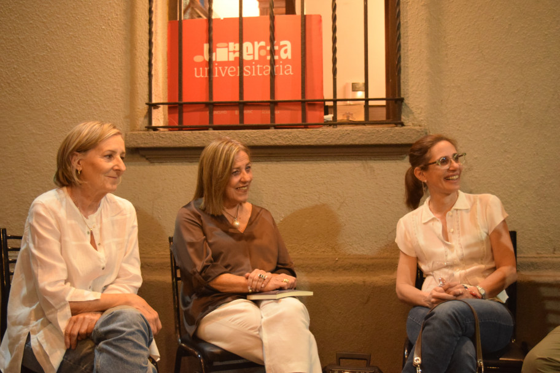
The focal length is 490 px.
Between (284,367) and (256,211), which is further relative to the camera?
(256,211)

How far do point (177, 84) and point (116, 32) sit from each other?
56 cm

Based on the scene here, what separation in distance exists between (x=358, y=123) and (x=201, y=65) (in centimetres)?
124

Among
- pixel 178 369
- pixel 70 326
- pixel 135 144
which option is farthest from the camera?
pixel 135 144

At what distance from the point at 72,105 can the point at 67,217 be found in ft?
4.70

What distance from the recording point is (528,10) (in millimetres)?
3350

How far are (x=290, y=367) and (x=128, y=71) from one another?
7.75 ft

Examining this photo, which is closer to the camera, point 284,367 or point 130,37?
point 284,367

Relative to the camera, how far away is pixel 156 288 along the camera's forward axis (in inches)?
133

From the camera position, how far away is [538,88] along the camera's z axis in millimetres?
3334

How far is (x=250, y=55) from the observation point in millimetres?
3637

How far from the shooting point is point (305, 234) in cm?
345

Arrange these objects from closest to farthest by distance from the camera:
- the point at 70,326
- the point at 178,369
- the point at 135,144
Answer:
the point at 70,326, the point at 178,369, the point at 135,144

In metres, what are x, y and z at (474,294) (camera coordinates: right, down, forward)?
(1.04, 0.58, 2.64)

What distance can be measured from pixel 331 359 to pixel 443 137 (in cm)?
163

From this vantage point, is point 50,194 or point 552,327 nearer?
point 50,194

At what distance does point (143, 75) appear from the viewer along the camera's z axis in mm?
3566

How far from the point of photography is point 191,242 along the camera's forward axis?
110 inches

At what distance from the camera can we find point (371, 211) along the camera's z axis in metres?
3.42

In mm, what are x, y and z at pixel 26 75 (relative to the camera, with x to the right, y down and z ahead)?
(-1836, -801, 3564)

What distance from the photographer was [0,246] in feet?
8.34

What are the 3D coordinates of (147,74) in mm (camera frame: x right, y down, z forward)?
(-958, -811, 3570)

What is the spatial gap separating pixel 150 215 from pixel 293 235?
1.03 meters
